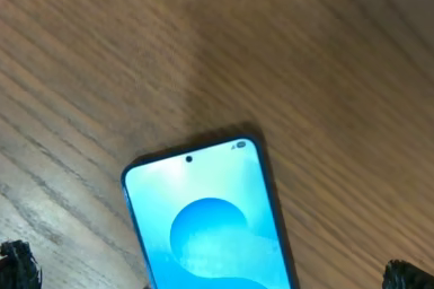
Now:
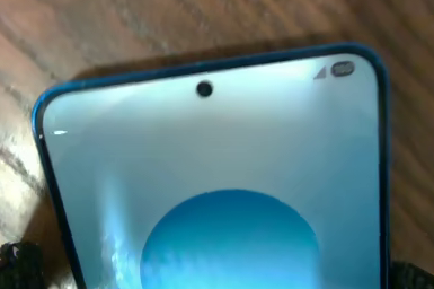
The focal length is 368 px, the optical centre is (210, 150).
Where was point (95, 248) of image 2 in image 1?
[144, 238]
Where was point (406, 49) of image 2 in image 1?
[267, 137]
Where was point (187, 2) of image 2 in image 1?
[176, 128]
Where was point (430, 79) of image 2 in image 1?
[280, 148]
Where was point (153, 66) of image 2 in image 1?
[164, 154]
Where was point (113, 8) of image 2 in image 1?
[147, 133]
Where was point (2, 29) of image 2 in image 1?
[101, 146]
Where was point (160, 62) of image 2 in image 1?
[167, 153]
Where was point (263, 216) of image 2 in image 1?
[217, 214]
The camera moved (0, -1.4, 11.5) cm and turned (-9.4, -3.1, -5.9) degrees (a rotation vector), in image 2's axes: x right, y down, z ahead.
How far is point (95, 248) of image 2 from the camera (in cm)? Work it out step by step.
Same point in image 1: (144, 238)
Lens distortion: small
Without the rotation = (144, 238) rotated by (9.4, 3.1, 5.9) degrees = (160, 170)
Shift in y = 170 − 248 = -78 px
Pixels from centre = 170 − 150 = 20 px
Depth = (focal length × move down − pixels from centre × move ahead) / shift = (368 × (-1.4) − 20 × 11.5) / (-78) = (-515.2 − 230) / (-78) = -745.2 / (-78) = 9.6 cm
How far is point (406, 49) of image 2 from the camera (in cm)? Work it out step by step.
Same point in image 1: (267, 137)
Lens distortion: small
Without the rotation = (267, 137) rotated by (9.4, 3.1, 5.9) degrees = (293, 83)
Shift in x = 293 − 406 = -113 px
Pixels from centre = 293 − 210 = 83 px
Depth = (focal length × move right − pixels from centre × move ahead) / shift = (368 × 0 − 83 × 11.5) / (-113) = (0 − 954.5) / (-113) = -954.5 / (-113) = 8.4 cm
